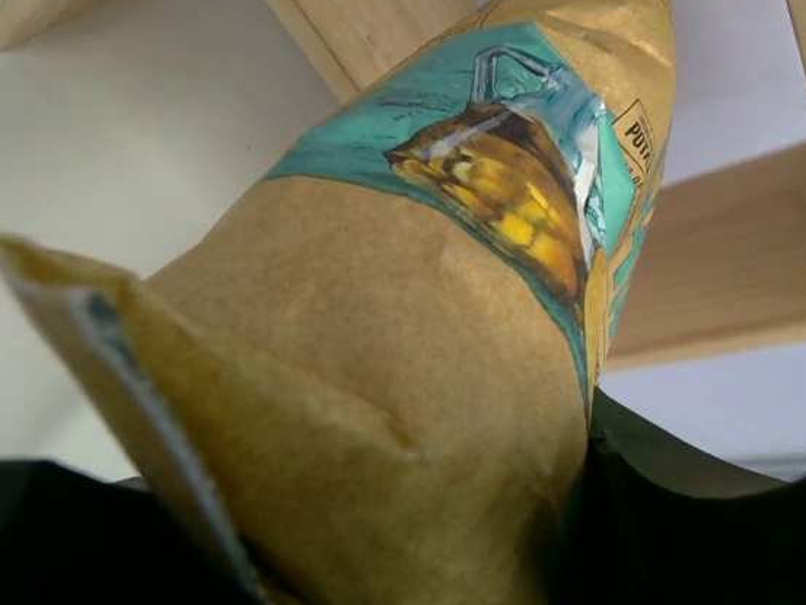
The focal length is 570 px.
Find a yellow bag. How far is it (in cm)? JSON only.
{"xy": [437, 305], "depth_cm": 7.7}
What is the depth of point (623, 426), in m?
0.10
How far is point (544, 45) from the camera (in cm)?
13.2
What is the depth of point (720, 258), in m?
0.41
